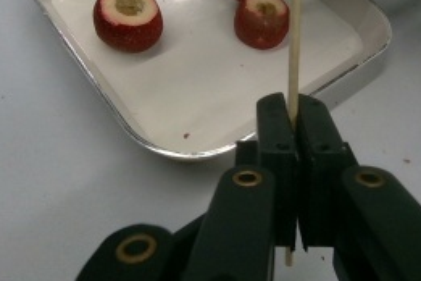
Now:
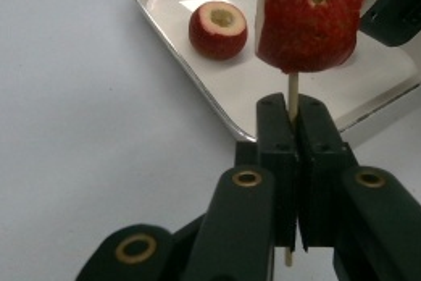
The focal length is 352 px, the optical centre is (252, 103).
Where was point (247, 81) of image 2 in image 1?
[164, 74]
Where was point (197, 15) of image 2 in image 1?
[99, 4]
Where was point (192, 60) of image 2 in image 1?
[99, 56]
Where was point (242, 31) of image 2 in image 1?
[153, 18]
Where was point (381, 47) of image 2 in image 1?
[323, 23]
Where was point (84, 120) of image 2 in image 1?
out of view
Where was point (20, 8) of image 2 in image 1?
out of view
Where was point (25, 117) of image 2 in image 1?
out of view
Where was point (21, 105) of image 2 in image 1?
out of view
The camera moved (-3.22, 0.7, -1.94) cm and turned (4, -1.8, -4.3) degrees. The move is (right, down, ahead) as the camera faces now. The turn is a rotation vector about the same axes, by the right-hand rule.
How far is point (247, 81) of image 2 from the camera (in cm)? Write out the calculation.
Same point in image 1: (164, 74)
Lens distortion: small
Without the rotation = (164, 74) rotated by (-4, 1.8, 4.3) degrees = (177, 93)
Parallax in x = 177 - 247 = -70 px
Pixels from centre = 177 - 252 = -75 px
Depth = (focal length · move right - pixels from centre · move ahead) / parallax = (352 · (-3.22) - (-75) · (-1.94)) / (-70) = (-1133.44 - 145.5) / (-70) = -1278.94 / (-70) = 18.3 cm
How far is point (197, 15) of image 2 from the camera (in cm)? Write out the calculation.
Same point in image 1: (99, 4)
Lens distortion: small
Without the rotation = (99, 4) rotated by (-4, 1.8, 4.3) degrees = (121, 21)
Parallax in x = 121 - 197 = -76 px
Pixels from centre = 121 - 252 = -131 px
Depth = (focal length · move right - pixels from centre · move ahead) / parallax = (352 · (-3.22) - (-131) · (-1.94)) / (-76) = (-1133.44 - 254.14) / (-76) = -1387.58 / (-76) = 18.3 cm
